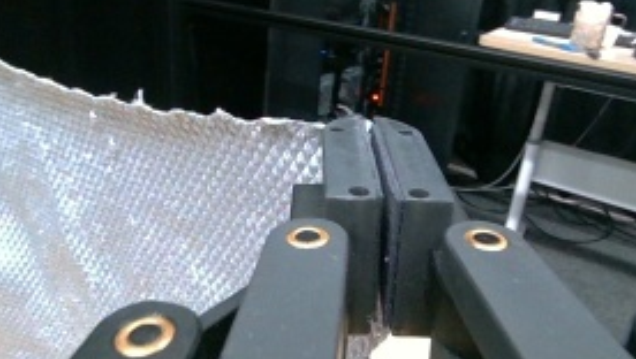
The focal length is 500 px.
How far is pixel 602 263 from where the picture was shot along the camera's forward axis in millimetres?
1613

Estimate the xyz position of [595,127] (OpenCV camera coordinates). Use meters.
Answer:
(0.960, -0.180, 1.700)

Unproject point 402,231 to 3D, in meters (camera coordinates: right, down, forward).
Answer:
(0.013, 0.008, 0.079)

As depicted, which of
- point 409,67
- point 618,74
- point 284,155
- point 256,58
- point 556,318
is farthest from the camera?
point 409,67

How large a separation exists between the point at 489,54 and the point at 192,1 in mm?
813

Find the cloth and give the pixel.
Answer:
(70, 235)

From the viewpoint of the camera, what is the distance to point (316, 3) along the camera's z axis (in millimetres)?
1581

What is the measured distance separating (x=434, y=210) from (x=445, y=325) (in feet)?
0.055

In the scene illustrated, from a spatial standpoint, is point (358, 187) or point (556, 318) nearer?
point (556, 318)

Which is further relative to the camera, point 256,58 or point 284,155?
point 256,58

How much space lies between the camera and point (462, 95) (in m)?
1.484

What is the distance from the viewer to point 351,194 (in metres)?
0.081

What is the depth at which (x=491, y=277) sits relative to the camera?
0.063 meters

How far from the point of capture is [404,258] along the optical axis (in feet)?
0.264

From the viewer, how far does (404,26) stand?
6.141ft

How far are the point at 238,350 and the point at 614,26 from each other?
1382mm

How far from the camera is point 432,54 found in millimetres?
1055

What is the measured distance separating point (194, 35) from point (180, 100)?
201 millimetres
